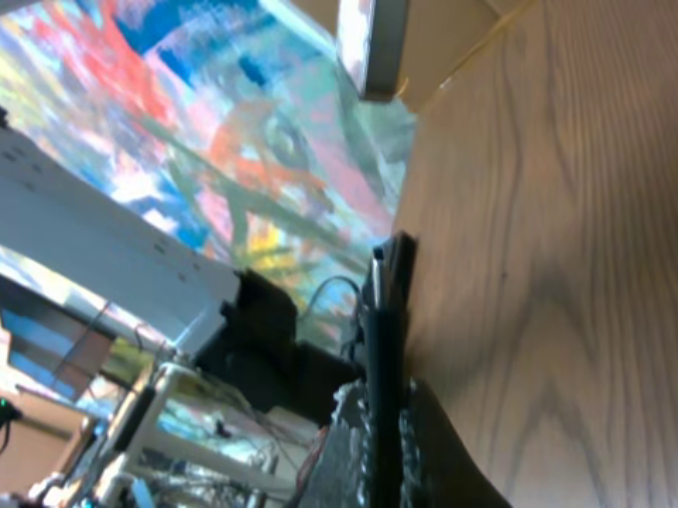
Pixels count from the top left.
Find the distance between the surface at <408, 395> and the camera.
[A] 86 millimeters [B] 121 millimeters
A
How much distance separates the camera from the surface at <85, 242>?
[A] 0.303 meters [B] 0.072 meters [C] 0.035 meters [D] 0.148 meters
A
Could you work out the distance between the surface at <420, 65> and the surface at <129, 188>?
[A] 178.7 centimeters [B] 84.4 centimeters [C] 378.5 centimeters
B
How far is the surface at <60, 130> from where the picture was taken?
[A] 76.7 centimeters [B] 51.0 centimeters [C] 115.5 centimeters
C
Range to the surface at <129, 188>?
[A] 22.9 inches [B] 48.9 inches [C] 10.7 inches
B
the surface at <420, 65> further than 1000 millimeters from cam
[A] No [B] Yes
A
